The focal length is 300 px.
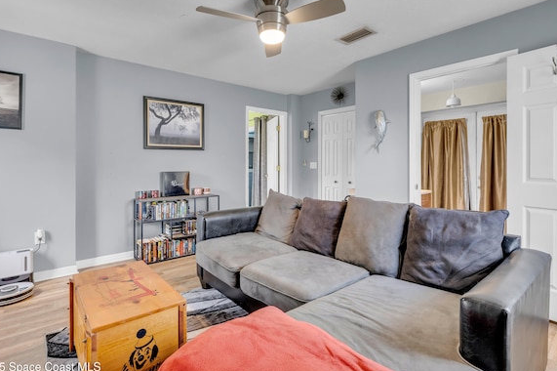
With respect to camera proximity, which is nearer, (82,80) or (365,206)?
(365,206)

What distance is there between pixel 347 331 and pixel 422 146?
5131 millimetres

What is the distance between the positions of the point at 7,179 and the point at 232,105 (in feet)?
9.62

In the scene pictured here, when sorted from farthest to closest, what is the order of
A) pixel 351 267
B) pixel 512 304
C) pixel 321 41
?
pixel 321 41
pixel 351 267
pixel 512 304

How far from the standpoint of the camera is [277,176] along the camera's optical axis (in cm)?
574

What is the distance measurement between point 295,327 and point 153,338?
75 cm

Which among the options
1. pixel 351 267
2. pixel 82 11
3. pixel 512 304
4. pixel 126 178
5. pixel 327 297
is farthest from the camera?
pixel 126 178

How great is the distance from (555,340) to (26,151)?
15.6ft

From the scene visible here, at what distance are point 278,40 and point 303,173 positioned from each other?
11.1 ft

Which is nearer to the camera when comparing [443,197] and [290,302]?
[290,302]

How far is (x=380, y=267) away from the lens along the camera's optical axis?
192 centimetres

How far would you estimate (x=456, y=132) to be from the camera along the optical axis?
5.03 meters

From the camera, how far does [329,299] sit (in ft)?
5.19

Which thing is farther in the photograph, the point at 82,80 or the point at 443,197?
the point at 443,197

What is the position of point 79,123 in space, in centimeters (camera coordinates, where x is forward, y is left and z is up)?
(349, 234, 73)

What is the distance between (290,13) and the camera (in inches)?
84.0

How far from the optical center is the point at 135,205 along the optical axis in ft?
12.7

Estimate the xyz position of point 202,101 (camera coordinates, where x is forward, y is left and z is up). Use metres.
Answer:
(4.44, 1.15, 1.28)

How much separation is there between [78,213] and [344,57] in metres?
3.69

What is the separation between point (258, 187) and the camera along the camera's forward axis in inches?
251

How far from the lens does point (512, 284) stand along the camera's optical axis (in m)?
1.14

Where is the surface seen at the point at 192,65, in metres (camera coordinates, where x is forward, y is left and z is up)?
(3.89, 1.14, 1.59)

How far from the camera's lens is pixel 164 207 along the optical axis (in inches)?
153
